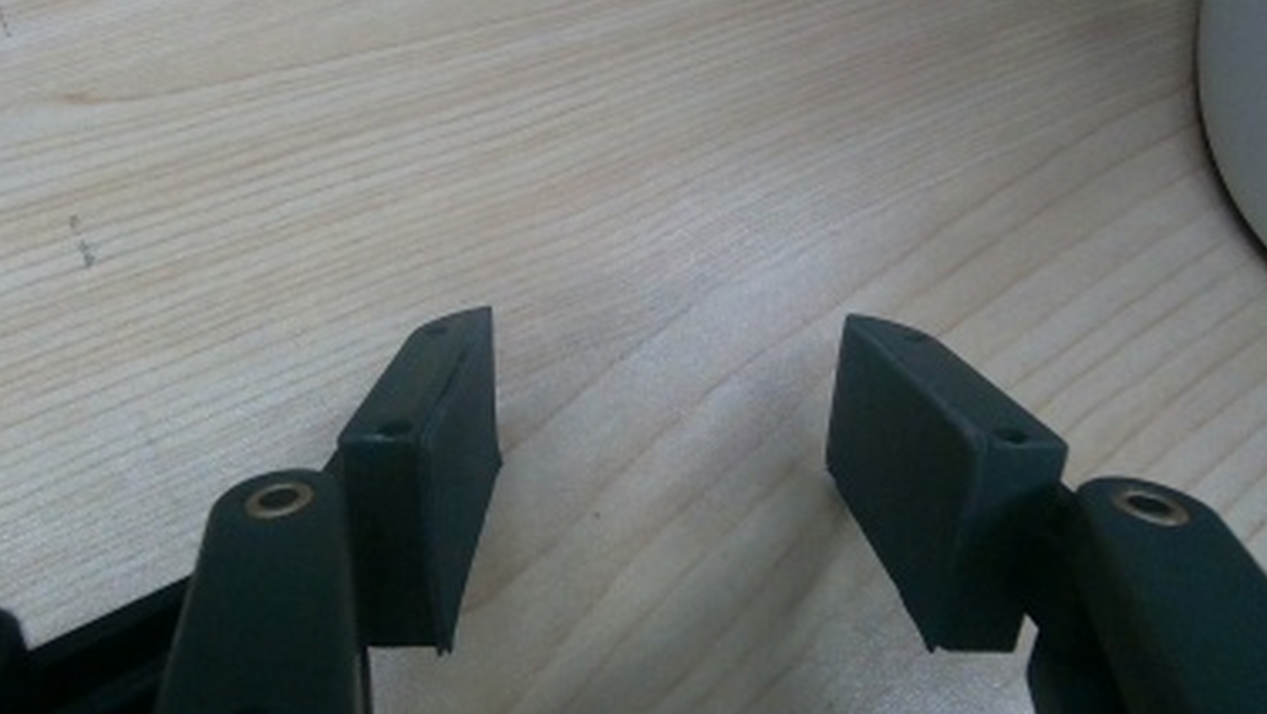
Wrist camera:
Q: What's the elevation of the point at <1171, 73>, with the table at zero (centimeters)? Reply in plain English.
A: Measured up from the table, the point at <1171, 73> is at 0.0 cm.
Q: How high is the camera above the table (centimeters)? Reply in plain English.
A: The lens's height over the table is 10.5 cm.
